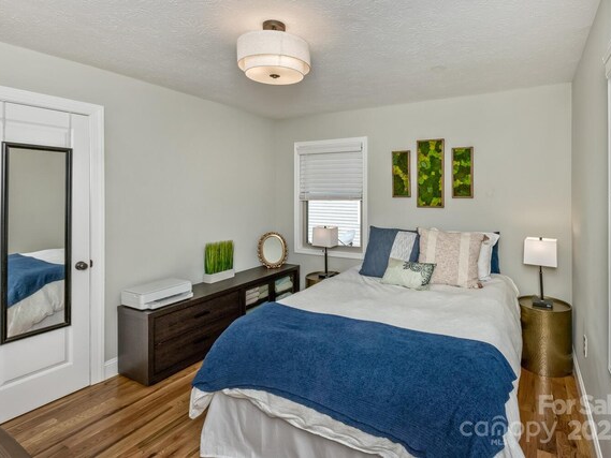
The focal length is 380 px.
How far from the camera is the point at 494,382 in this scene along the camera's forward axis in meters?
1.65

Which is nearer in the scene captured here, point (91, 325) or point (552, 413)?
point (552, 413)

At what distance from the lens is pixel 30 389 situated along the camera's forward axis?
265cm

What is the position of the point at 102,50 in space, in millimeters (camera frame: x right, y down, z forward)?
(-1410, -1239, 2641)

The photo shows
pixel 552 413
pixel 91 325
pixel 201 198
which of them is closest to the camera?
pixel 552 413

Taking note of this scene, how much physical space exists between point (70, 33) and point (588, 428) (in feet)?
13.2

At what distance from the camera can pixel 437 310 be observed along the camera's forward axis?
2.54 meters

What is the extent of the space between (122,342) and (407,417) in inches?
97.8

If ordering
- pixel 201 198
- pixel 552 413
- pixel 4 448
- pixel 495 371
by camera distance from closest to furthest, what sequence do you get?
pixel 4 448 < pixel 495 371 < pixel 552 413 < pixel 201 198

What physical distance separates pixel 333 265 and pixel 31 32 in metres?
3.48

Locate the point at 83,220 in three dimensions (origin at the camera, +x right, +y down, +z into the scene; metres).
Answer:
(-1.70, -0.07, 2.91)

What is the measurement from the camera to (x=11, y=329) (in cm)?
258

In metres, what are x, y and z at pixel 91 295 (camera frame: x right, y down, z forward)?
(-1.68, 0.52, 2.99)

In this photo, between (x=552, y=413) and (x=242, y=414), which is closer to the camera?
(x=242, y=414)

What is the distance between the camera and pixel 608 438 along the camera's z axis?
1798mm

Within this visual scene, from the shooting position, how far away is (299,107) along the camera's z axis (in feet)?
13.9

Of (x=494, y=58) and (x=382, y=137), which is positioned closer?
(x=494, y=58)

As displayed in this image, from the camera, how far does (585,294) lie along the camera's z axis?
2.54 metres

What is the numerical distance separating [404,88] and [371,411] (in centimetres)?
285

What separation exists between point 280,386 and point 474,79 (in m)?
2.92

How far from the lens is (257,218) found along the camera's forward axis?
4.70 m

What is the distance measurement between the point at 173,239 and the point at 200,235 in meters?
0.34

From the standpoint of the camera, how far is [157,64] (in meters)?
2.90
